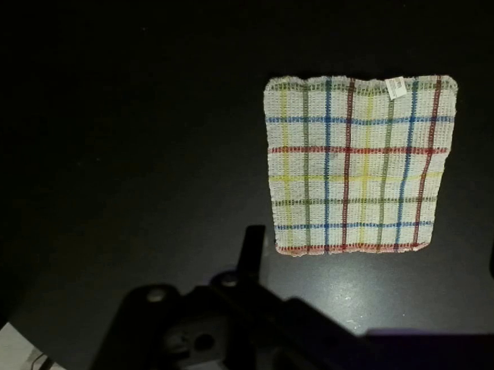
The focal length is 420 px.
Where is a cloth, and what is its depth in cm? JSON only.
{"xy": [359, 145], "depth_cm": 57.0}
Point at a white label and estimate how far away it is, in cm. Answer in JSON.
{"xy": [394, 84], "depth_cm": 52.6}
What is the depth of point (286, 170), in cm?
58.4
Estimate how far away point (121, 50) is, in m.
0.501
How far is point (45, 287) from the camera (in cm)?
67.4
